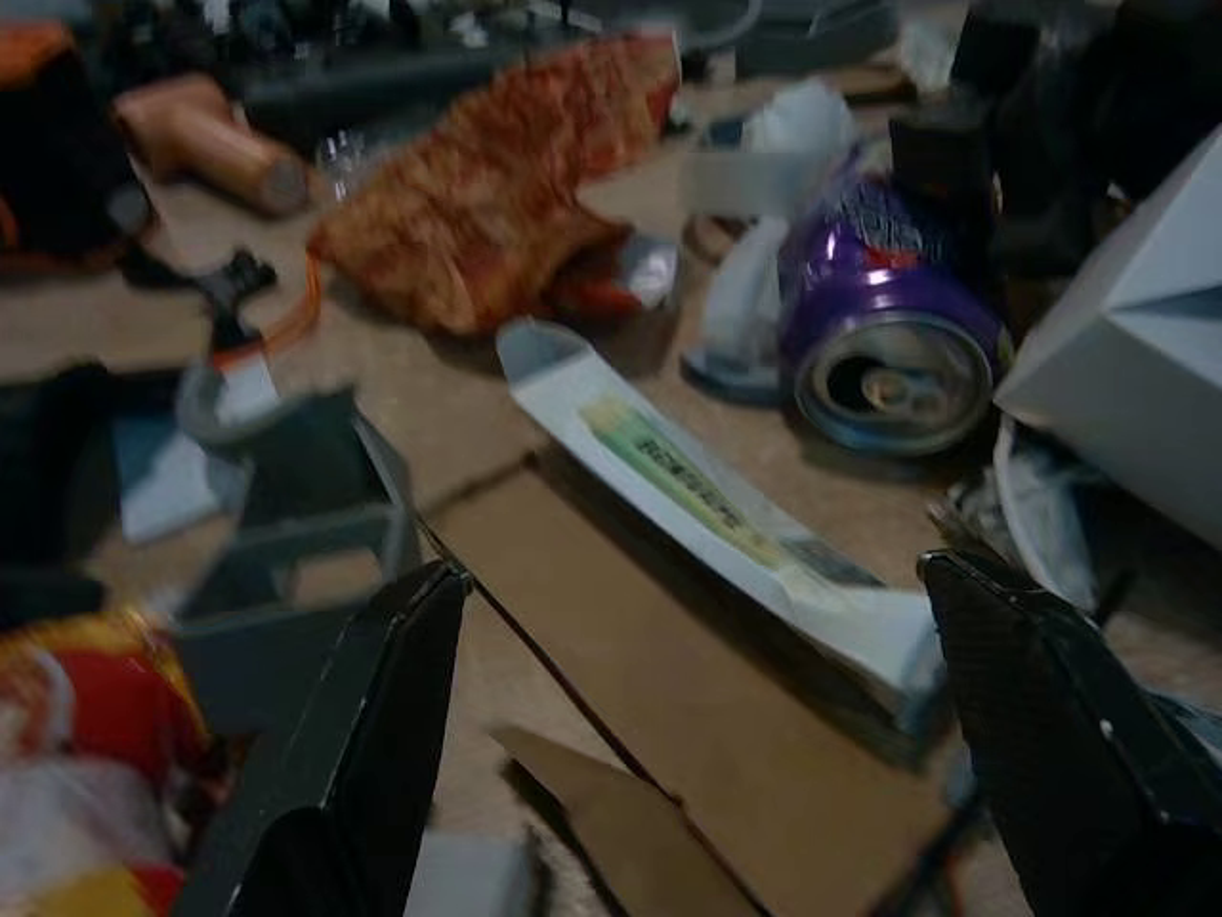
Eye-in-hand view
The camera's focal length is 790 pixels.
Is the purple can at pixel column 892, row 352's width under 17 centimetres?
yes
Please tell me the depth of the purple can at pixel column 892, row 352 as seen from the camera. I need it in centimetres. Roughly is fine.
around 21 centimetres
